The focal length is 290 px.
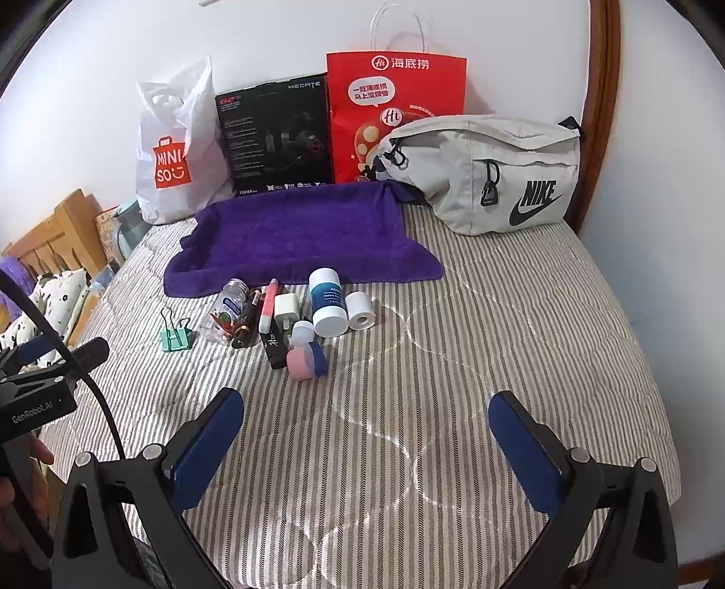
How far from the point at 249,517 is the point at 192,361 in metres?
0.187

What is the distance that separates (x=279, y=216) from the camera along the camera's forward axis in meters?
0.472

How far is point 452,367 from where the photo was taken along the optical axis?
26.9cm

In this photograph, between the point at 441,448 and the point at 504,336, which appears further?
the point at 504,336

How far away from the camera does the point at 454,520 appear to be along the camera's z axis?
0.550ft

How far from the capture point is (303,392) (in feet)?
0.843

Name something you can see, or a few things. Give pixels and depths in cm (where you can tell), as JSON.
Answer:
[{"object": "clear pill bottle", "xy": [226, 312]}, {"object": "green binder clip", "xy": [175, 336], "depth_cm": 29.4}, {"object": "grey Nike pouch", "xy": [492, 173], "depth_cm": 34.5}, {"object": "pink-and-blue ball", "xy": [307, 359], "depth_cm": 26.3}, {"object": "white charger", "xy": [286, 310], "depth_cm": 29.9}, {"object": "purple towel", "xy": [300, 234], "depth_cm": 43.1}]

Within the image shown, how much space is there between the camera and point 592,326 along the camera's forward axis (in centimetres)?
29.0

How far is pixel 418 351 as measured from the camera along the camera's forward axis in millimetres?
285

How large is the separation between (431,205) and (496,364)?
0.921 ft

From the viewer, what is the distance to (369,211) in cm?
46.4

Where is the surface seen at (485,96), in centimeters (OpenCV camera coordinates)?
(25.2, -41.7, 45.3)

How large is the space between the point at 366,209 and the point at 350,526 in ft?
1.446

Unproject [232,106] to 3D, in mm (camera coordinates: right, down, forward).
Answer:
(-237, -346, 403)

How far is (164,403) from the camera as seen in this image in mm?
244

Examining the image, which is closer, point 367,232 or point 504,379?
point 504,379

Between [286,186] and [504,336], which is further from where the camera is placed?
[286,186]

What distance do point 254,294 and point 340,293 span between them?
109mm
